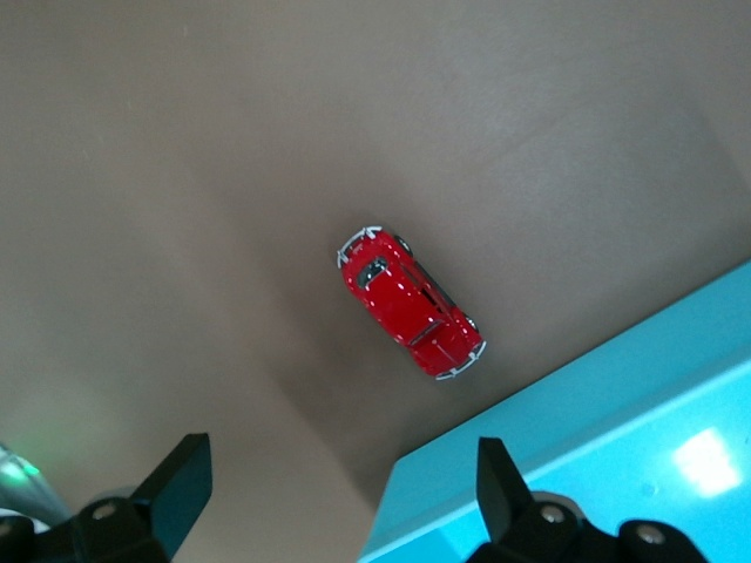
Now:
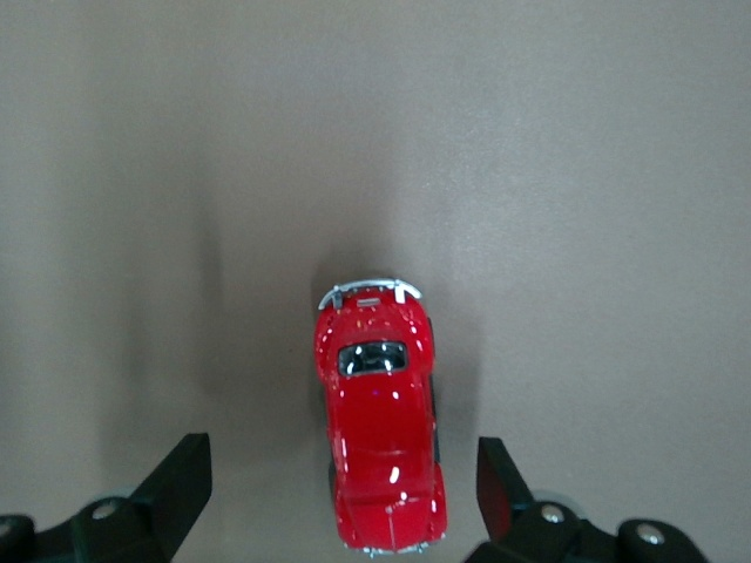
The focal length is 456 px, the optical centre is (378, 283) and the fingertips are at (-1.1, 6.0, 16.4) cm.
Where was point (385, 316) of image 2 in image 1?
[369, 249]
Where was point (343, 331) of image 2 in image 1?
[354, 270]
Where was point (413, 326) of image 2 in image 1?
[388, 245]
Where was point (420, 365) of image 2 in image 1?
[399, 262]
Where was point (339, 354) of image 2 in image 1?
[359, 283]
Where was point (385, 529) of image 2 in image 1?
[442, 355]
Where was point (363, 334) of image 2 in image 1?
[361, 265]
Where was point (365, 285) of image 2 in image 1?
[353, 240]
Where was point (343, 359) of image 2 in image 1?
[359, 282]
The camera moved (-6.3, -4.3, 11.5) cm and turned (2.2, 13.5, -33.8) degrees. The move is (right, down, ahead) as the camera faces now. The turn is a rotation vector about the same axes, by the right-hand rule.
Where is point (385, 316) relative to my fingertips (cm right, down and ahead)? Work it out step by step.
Match in image 1: (369, 249)
Lens distortion: small
Corrected for the turn = (369, 249) rotated by (-2.2, -13.5, 33.8) degrees = (282, 234)
Disparity in x = 282 − 385 = -103 px
Pixels from centre = 282 − 378 = -96 px
Depth = (focal length × move right − pixels from centre × move ahead) ÷ disparity = (456 × (-6.3) − (-96) × 11.5) ÷ (-103) = (-2872.8 − (-1104)) ÷ (-103) = -1768.8 ÷ (-103) = 17.2 cm
Right of the camera = (x − centre x) × depth ÷ focal length = (385 − 378) × 17.2 ÷ 456 = 0.3 cm
Down from the camera = (y − centre y) × depth ÷ focal length = (316 − 283) × 17.2 ÷ 456 = 1.2 cm
From the fingertips = (right, down, depth) − fingertips = (0.3, 1.2, 17.2) − (-1.1, 6.0, 16.4) = (1.4, -4.8, 0.8) cm
Between the fingers? no
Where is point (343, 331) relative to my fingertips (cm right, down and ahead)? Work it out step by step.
Match in image 1: (354, 270)
Lens distortion: small
Corrected for the turn = (354, 270) rotated by (-2.2, -13.5, 33.8) degrees = (256, 243)
Disparity in y = 243 − 331 = -88 px
Pixels from centre = 243 − 283 = -40 px
Depth = (focal length × move down − pixels from centre × move ahead) ÷ disparity = (456 × (-4.3) − (-40) × 11.5) ÷ (-88) = (-1960.8 − (-460)) ÷ (-88) = -1500.8 ÷ (-88) = 17.1 cm
Right of the camera = (x − centre x) × depth ÷ focal length = (343 − 378) × 17.1 ÷ 456 = -1.3 cm
Down from the camera = (y − centre y) × depth ÷ focal length = (331 − 283) × 17.1 ÷ 456 = 1.8 cm
From the fingertips = (right, down, depth) − fingertips = (-1.3, 1.8, 17.1) − (-1.1, 6.0, 16.4) = (-0.2, -4.2, 0.7) cm
Between the fingers? no
